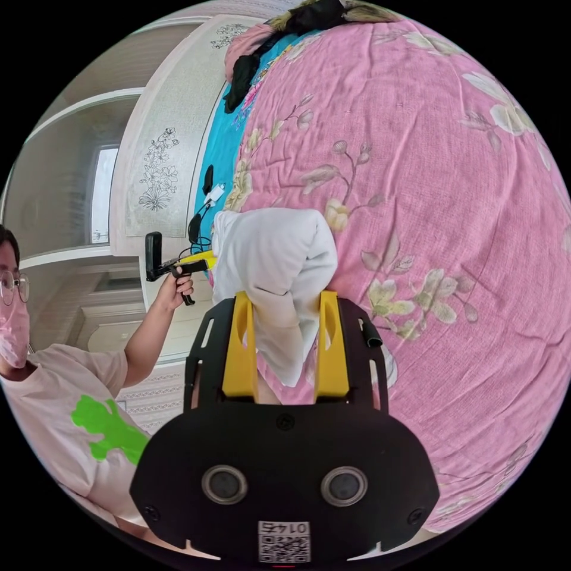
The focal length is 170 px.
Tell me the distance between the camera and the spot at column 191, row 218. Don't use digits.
Seventy-six centimetres.
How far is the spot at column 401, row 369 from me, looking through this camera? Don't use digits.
Ten centimetres.
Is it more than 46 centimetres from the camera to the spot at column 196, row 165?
Yes.
